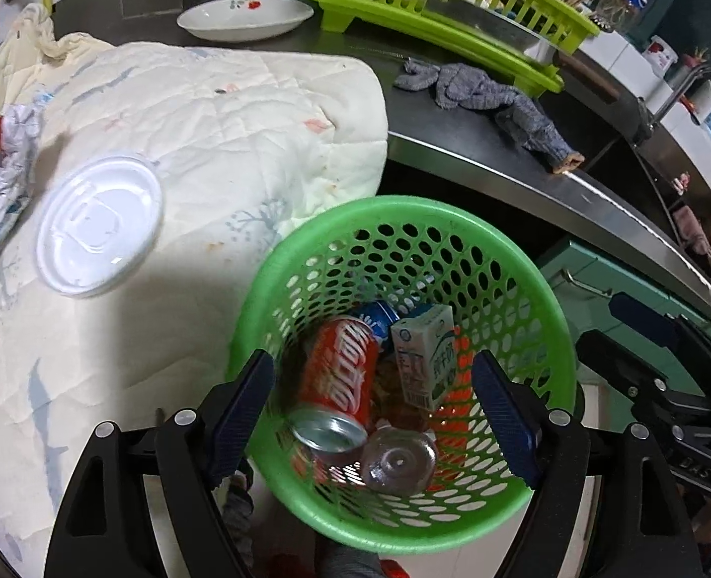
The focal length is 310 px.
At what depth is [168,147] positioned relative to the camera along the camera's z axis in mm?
171

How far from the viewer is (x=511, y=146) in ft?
0.919

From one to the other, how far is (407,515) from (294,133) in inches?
11.41

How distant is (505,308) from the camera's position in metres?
0.280

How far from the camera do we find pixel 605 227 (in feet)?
0.901

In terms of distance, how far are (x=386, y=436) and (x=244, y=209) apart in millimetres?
203

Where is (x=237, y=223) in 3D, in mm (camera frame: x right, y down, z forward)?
(-67, -36, 165)

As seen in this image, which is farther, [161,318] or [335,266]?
[335,266]

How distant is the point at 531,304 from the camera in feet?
0.834

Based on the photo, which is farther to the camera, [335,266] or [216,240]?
[335,266]

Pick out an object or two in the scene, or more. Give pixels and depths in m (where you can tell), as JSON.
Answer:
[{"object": "red cola can", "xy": [340, 375], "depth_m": 0.235}, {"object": "white dish", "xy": [244, 17]}, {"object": "cream quilted cloth", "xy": [230, 114], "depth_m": 0.192}, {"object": "clear bottle", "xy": [398, 460]}, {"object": "green perforated basket", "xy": [516, 269], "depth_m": 0.256}, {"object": "white plastic lid", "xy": [99, 231]}]

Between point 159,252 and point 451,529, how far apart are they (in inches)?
9.68

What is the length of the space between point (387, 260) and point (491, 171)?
13.3 centimetres

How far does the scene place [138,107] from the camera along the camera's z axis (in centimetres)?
18.2

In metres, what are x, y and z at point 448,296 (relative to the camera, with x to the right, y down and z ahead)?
(0.101, 0.008, 0.330)

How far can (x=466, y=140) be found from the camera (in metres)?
0.262

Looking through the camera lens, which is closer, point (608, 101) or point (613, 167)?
point (608, 101)

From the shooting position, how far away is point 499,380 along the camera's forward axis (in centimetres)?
9.1
